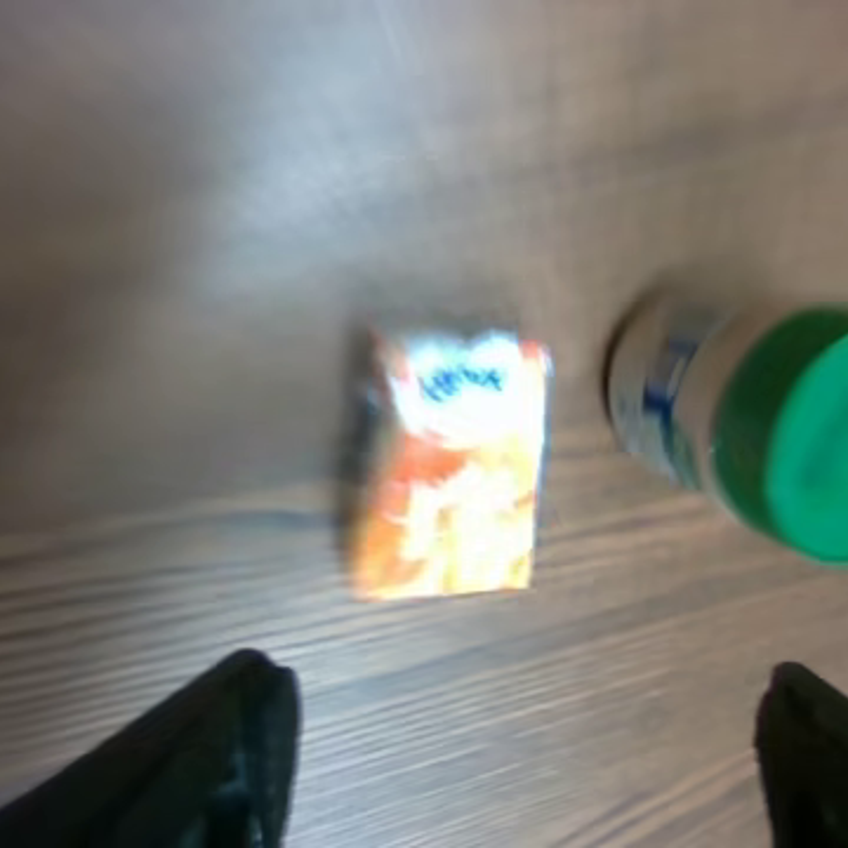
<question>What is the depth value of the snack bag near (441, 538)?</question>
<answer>8.8in</answer>
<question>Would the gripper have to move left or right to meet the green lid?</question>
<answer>right</answer>
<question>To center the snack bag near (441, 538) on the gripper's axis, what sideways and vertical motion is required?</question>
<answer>0.9in to the left / 2.2in down</answer>
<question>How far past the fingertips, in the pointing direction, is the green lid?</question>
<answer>4.2in</answer>
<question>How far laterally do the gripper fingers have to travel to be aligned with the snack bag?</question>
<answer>0.9in to the left</answer>
